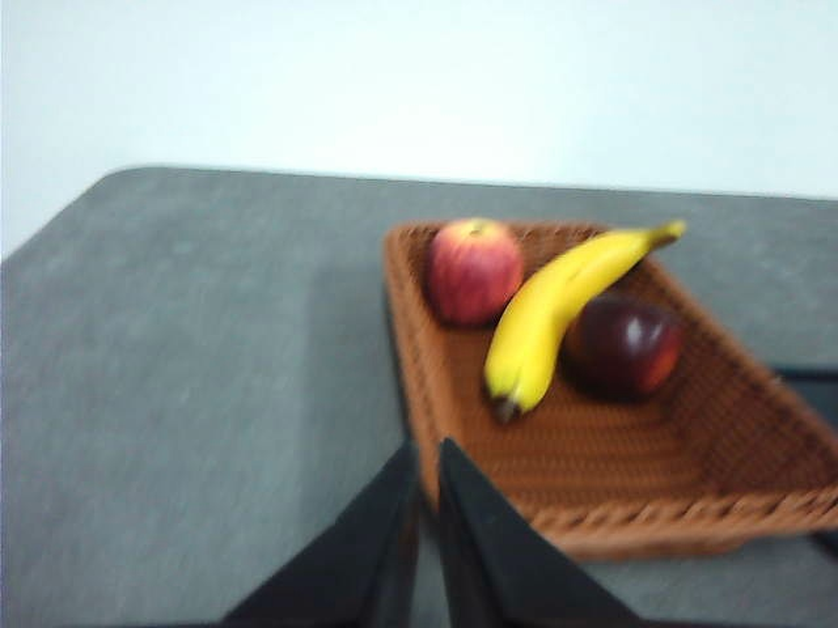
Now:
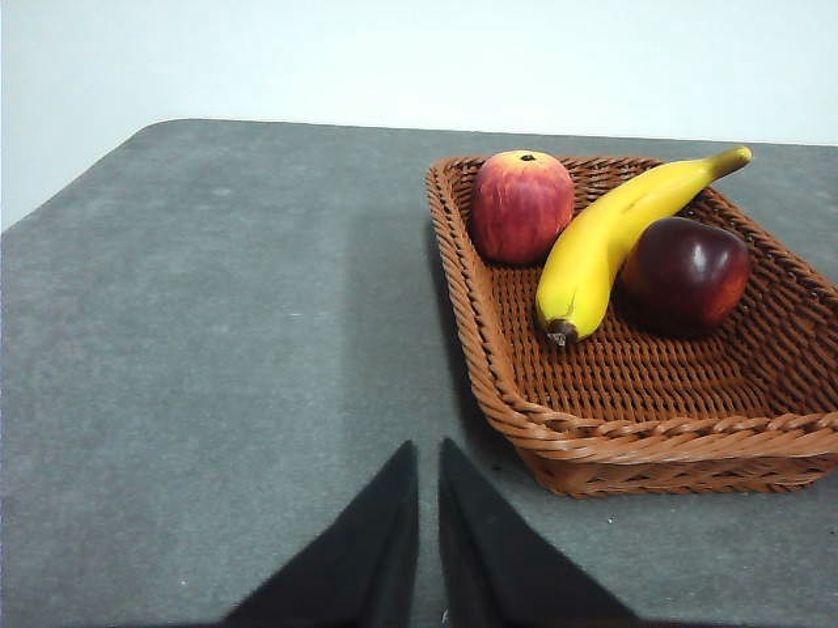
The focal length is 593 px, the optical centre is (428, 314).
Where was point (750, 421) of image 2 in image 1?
[675, 504]
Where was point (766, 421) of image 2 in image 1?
[690, 503]
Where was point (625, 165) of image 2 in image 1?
[570, 232]
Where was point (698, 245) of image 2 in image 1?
[633, 323]
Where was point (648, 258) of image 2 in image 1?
[588, 331]
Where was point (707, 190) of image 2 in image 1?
[644, 261]
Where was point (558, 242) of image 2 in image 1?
[506, 312]
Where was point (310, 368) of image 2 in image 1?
[269, 438]
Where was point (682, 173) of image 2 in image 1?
[620, 246]
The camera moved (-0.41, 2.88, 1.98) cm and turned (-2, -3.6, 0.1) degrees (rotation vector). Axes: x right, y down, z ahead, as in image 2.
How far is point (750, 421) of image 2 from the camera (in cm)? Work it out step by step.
Same point in image 1: (675, 504)
Lens distortion: small
Corrected for the turn = (675, 504) rotated by (2, 3.6, -0.1) degrees = (717, 486)
Shift in y = 486 - 421 = 65 px
Pixels from centre = 486 - 314 = 172 px
Depth = (focal length × move down - pixels from centre × move ahead) / shift = (593 × 2.88 - 172 × 1.98) / 65 = (1707.84 - 340.56) / 65 = 1367.28 / 65 = 21.0 cm
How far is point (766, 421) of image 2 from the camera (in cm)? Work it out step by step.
Same point in image 1: (690, 503)
Lens distortion: small
Corrected for the turn = (690, 503) rotated by (2, 3.6, -0.1) degrees = (733, 485)
Shift in y = 485 - 421 = 64 px
Pixels from centre = 485 - 314 = 171 px
Depth = (focal length × move down - pixels from centre × move ahead) / shift = (593 × 2.88 - 171 × 1.98) / 64 = (1707.84 - 338.58) / 64 = 1369.26 / 64 = 21.4 cm
